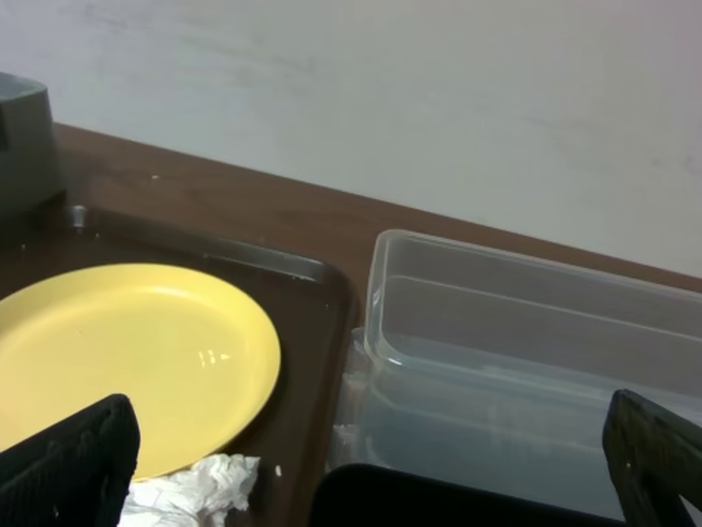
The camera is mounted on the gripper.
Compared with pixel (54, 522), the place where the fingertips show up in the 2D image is higher.
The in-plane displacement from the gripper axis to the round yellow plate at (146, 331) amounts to 0.148 m to the left and 0.107 m down.
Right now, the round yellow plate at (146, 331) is 0.272 m from the gripper tips.
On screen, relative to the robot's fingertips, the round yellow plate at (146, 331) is higher.
